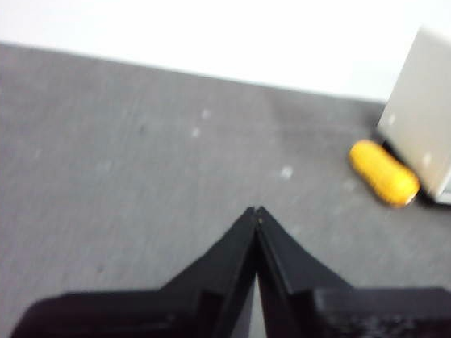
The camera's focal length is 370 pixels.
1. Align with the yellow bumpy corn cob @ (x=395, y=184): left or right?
Hmm, right.
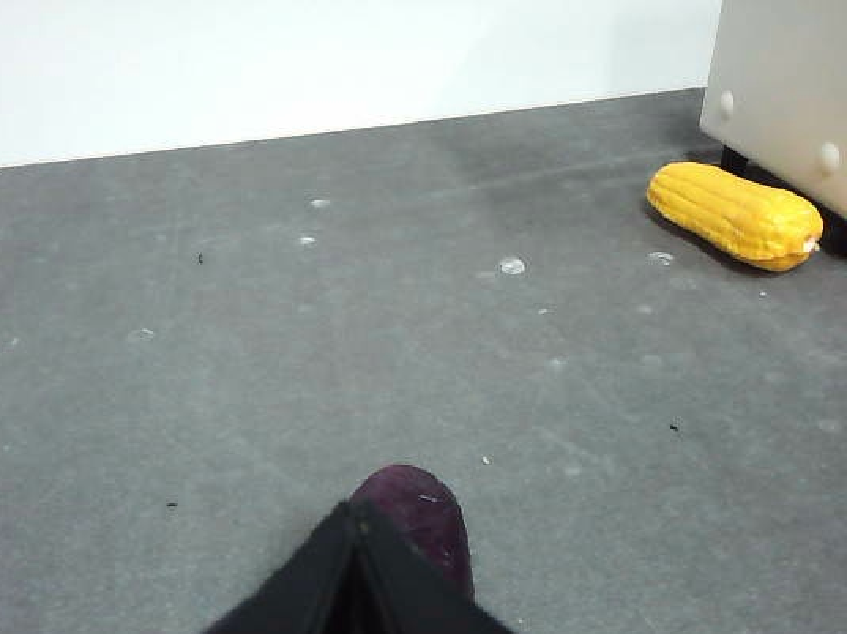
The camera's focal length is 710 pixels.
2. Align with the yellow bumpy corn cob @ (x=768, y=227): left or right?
Hmm, right.
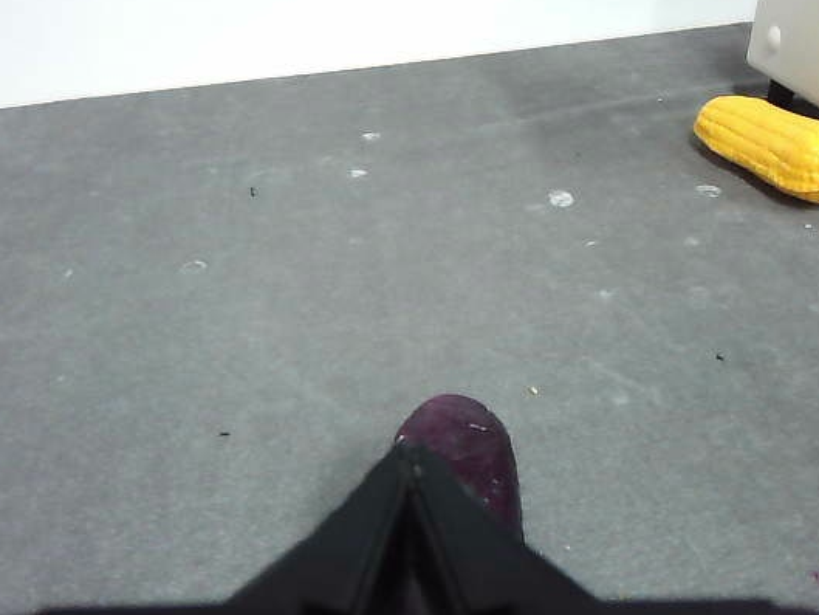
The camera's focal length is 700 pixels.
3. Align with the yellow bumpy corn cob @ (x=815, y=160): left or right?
Hmm, right.
